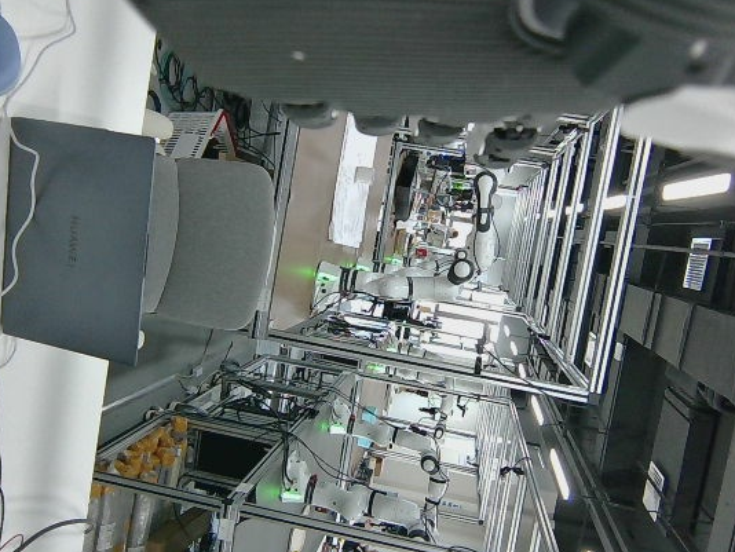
Input: Ranking point (x=97, y=318) and point (x=209, y=192) by distance from the camera, which comes out farther?
Output: Point (x=209, y=192)
Input: Ranking point (x=24, y=181) and point (x=216, y=214) by distance from the camera, which comes out farther?
Output: Point (x=216, y=214)
Input: Ranking point (x=216, y=292) and point (x=10, y=263) by distance from the camera, which comes out farther?
Output: Point (x=216, y=292)
Input: From where this photo was taken, how far away is point (x=30, y=193)?
Output: About 89 cm
